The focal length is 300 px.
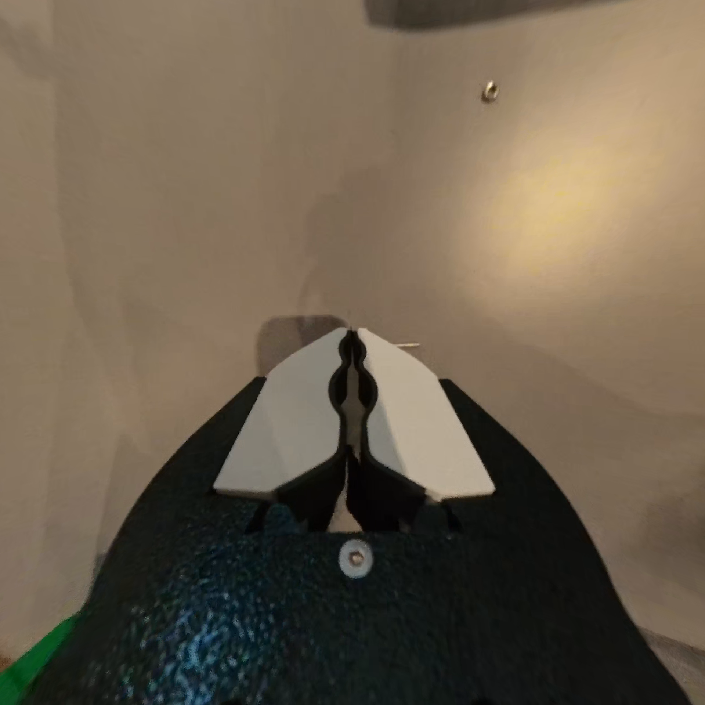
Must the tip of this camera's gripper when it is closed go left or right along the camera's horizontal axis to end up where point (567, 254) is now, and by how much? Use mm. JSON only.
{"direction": "right", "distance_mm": 90}

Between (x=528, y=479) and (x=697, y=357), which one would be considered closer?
(x=528, y=479)

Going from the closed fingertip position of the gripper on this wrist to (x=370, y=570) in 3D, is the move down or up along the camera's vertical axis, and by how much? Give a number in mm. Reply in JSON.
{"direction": "down", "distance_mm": 45}

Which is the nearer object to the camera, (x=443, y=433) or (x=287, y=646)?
(x=287, y=646)

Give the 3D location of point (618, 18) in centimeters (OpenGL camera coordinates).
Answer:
(9.4, 11.9, -10.5)

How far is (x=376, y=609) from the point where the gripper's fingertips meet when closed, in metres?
0.11

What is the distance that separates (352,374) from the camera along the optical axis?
0.15m

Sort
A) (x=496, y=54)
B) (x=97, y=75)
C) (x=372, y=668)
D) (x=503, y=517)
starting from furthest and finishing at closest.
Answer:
(x=97, y=75)
(x=496, y=54)
(x=503, y=517)
(x=372, y=668)

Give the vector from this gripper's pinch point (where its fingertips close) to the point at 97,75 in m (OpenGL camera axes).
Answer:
(-0.128, 0.130, -0.004)

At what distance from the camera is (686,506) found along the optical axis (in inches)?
5.31

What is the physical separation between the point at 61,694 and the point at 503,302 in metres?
0.16

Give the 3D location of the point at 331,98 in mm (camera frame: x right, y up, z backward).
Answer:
(-9, 111, -130)

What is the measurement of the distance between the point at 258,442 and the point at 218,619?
36 millimetres

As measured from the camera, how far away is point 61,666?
0.04 metres

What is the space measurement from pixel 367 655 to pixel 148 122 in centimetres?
21.6

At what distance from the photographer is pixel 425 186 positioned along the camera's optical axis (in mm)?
129

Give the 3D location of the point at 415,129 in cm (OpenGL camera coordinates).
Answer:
(2.7, 9.5, -12.5)

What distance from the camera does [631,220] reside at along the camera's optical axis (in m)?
0.12

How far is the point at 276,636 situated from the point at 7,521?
35.3 centimetres

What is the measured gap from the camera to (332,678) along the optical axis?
3.8cm

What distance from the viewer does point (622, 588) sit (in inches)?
5.89

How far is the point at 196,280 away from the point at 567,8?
0.630 ft

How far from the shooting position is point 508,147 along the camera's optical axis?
0.12 meters

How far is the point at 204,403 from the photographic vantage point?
178mm

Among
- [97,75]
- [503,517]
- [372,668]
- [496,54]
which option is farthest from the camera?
[97,75]

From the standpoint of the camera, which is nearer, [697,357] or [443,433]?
[443,433]

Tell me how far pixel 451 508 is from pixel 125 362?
0.668 ft
